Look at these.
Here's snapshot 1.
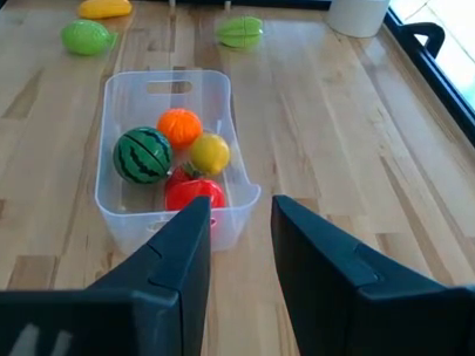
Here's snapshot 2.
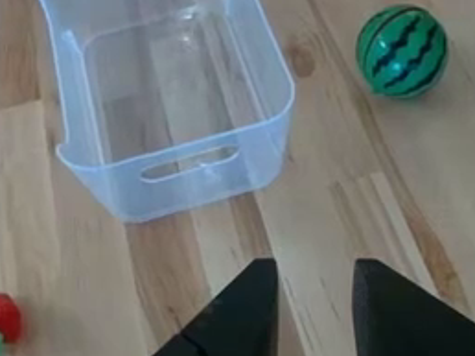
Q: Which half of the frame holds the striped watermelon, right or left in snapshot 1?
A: left
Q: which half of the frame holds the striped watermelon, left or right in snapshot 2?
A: right
